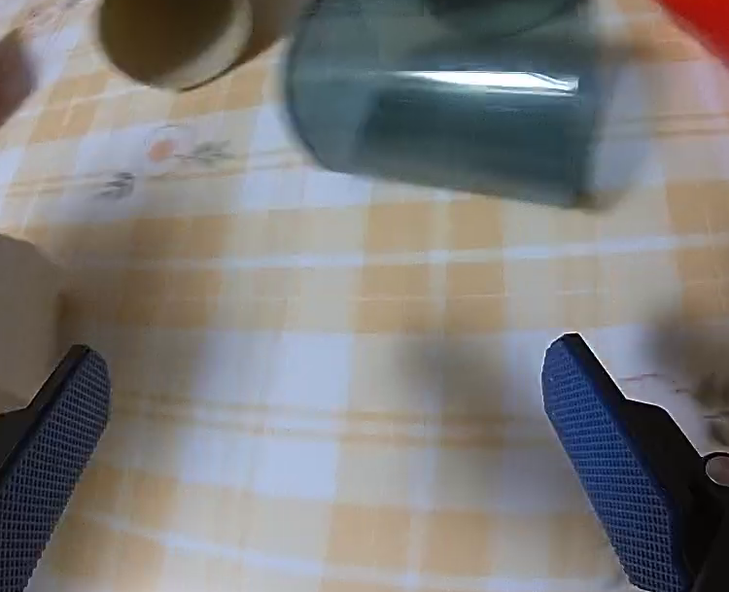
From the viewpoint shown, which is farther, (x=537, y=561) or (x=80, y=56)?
(x=80, y=56)

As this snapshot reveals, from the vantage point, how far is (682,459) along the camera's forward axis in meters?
0.080

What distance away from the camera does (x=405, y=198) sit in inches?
8.36

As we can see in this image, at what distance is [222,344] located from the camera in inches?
8.32

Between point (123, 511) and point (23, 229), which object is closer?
point (123, 511)

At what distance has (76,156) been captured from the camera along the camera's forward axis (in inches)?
11.04

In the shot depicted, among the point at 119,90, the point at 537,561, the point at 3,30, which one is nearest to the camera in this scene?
the point at 537,561

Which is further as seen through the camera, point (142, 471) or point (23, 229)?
point (23, 229)

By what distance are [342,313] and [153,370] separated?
7.6 centimetres

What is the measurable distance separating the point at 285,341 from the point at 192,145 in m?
0.109

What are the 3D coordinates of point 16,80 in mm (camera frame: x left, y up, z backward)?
(236, 139, -338)

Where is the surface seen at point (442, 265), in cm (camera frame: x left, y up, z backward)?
(-2.6, 1.0, -19.9)

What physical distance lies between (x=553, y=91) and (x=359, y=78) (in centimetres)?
5.7

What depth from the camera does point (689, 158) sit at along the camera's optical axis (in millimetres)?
184

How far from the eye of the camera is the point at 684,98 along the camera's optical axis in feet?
0.632

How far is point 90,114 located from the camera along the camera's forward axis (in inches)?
11.43

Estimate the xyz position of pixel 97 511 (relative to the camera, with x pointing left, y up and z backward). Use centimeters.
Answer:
(9.6, -8.4, -19.8)

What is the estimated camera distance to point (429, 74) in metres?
0.159

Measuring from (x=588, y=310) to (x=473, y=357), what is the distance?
3.8 centimetres

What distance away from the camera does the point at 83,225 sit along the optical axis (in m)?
0.257

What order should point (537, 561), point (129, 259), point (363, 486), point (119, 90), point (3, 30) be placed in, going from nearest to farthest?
point (537, 561) < point (363, 486) < point (129, 259) < point (119, 90) < point (3, 30)

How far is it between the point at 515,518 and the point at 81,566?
0.503 ft

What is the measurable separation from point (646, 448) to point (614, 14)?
20.2 cm
